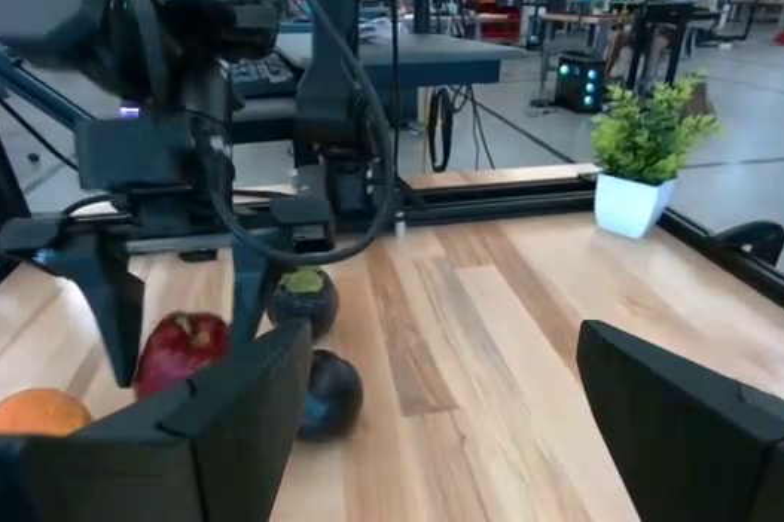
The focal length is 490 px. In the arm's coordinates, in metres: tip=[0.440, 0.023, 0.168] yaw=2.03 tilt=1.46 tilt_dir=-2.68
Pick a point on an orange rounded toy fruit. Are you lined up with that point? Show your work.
Orange rounded toy fruit: at (37, 411)
Where the gripper would land, going straight down: below the picture
Gap right in the picture ≈ -0.208 m
Gap up in the picture ≈ 0.104 m
Picture right, in the arm's axes = (cos(yaw), sin(yaw)) = (cos(2.03), sin(2.03)) = (-0.443, 0.896)
Picture up, in the arm's axes = (-sin(yaw), cos(yaw)) = (-0.896, -0.443)
Move = gap right * picture right + gap up * picture up = -0.208 * (-0.443, 0.896) + 0.104 * (-0.896, -0.443) = (-0.001, -0.232) m
New position = tip + move = (0.440, 0.023) + (-0.001, -0.232) = (0.439, -0.209) m
Distance to move = sqrt((-0.001)^2 + (-0.232)^2) = 0.232 m
Lined up (within 0.02 m)? 0.232 >= 0.02, so no
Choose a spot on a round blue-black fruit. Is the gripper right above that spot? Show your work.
Round blue-black fruit: at (335, 388)
Where the gripper would land, going straight down: below the picture
Gap right in the picture ≈ -0.056 m
Gap up in the picture ≈ 0.136 m
Picture right, in the arm's axes = (cos(yaw), sin(yaw)) = (cos(2.03), sin(2.03)) = (-0.443, 0.896)
Picture up, in the arm's axes = (-sin(yaw), cos(yaw)) = (-0.896, -0.443)
Move = gap right * picture right + gap up * picture up = -0.056 * (-0.443, 0.896) + 0.136 * (-0.896, -0.443) = (-0.097, -0.110) m
New position = tip + move = (0.440, 0.023) + (-0.097, -0.110) = (0.343, -0.087) m
Distance to move = sqrt((-0.097)^2 + (-0.110)^2) = 0.147 m
Lined up (within 0.02 m)? 0.147 >= 0.02, so no
